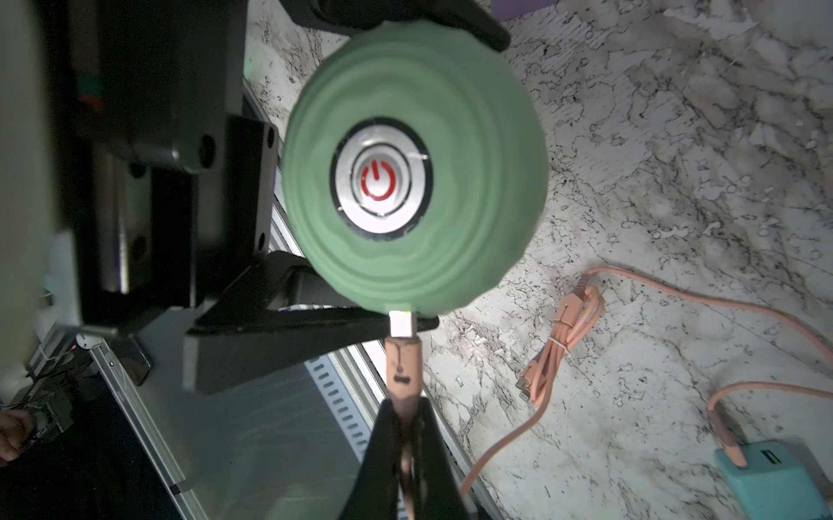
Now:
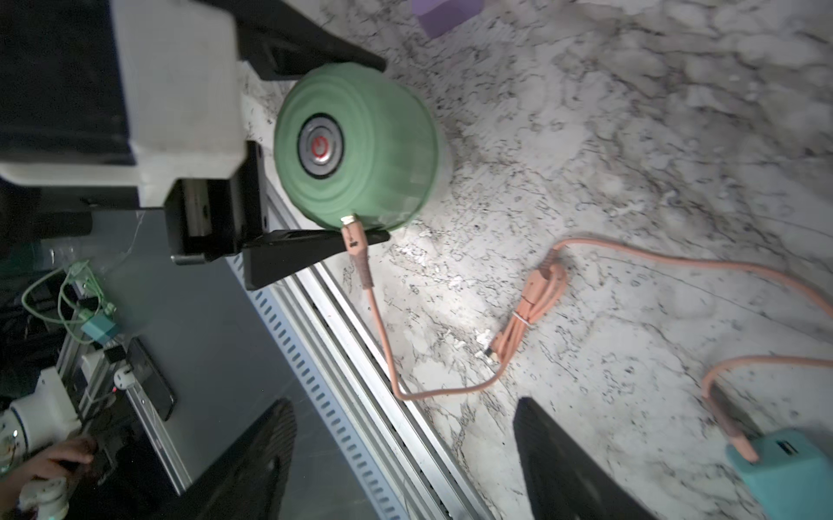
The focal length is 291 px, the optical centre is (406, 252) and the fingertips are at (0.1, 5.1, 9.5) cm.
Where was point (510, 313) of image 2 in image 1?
[537, 316]
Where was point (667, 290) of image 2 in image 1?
[693, 313]
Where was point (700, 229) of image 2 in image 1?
[734, 261]
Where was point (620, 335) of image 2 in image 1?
[640, 347]
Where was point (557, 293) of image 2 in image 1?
[593, 319]
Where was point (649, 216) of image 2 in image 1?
[690, 243]
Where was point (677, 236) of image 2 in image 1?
[712, 265]
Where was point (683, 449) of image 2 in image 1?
[677, 449]
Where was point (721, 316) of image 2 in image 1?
[736, 341]
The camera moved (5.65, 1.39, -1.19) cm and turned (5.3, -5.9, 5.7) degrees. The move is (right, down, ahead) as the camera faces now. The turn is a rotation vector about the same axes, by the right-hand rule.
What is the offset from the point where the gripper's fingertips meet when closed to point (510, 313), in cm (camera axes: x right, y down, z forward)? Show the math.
Match in image 1: (537, 316)
Lens distortion: small
Without the rotation = (537, 316) rotated by (-5.3, 5.9, -5.7) degrees = (586, 333)
Parallax in x = 586 - 510 = 76 px
Pixels from centre = 586 - 406 = 180 px
Depth = (focal length × move right - pixels from centre × move ahead) / parallax = (291 × 5.65 - 180 × (-1.19)) / 76 = (1644.15 - (-214.2)) / 76 = 1858.35 / 76 = 24.5 cm
Right of the camera ≈ 8.8 cm
Down from the camera ≈ 4.7 cm
From the fingertips = (right, down, depth) - fingertips = (8.8, 4.7, 24.5) - (0.1, 5.1, 9.5) = (8.7, -0.4, 15.0) cm
Would closing now pinch that exact spot? no
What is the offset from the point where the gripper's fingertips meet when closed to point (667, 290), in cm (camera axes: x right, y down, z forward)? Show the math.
Match in image 1: (693, 313)
Lens distortion: small
Without the rotation = (693, 313) rotated by (-5.3, 5.9, -5.7) degrees = (773, 316)
Parallax in x = 773 - 667 = 106 px
Pixels from centre = 773 - 406 = 367 px
Depth = (focal length × move right - pixels from centre × move ahead) / parallax = (291 × 5.65 - 367 × (-1.19)) / 106 = (1644.15 - (-436.73)) / 106 = 2080.88 / 106 = 19.6 cm
Right of the camera ≈ 17.7 cm
Down from the camera ≈ 2.4 cm
From the fingertips = (right, down, depth) - fingertips = (17.7, 2.4, 19.6) - (0.1, 5.1, 9.5) = (17.6, -2.7, 10.1) cm
Would closing now pinch that exact spot? no
